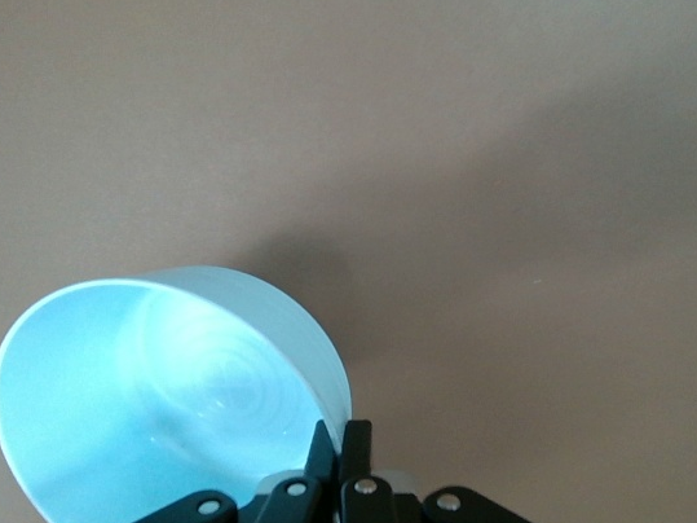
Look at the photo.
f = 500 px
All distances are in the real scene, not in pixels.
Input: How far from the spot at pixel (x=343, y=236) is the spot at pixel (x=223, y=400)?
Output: Around 0.128 m, point to point.
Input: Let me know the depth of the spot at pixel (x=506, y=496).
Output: About 0.318 m from the camera.
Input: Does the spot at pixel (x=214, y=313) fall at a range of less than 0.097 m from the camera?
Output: nope
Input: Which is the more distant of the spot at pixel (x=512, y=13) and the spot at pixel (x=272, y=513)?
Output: The farther one is the spot at pixel (x=512, y=13).
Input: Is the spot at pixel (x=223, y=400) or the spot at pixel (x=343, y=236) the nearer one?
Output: It's the spot at pixel (x=223, y=400).
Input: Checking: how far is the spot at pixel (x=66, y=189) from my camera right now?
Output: It's about 0.314 m away.
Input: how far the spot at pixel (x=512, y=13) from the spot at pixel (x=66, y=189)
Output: Looks like 0.277 m.
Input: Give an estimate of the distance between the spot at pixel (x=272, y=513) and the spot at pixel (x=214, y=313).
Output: That's roughly 0.097 m.
